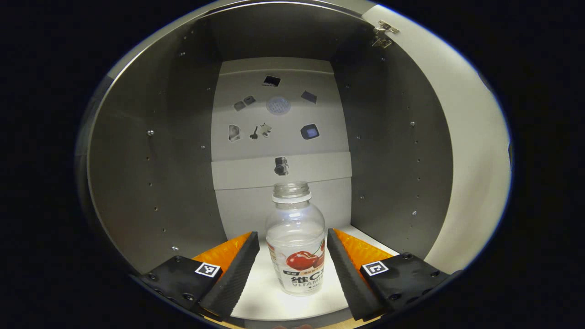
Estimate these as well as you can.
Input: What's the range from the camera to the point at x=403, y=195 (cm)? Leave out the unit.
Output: 20.1
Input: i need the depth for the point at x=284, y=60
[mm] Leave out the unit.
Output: 358
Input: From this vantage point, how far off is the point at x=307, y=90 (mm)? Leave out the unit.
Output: 372
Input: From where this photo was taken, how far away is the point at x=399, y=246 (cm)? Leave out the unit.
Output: 18.9
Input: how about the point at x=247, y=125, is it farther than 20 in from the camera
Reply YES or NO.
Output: NO
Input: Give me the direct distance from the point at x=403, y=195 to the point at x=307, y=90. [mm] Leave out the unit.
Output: 387
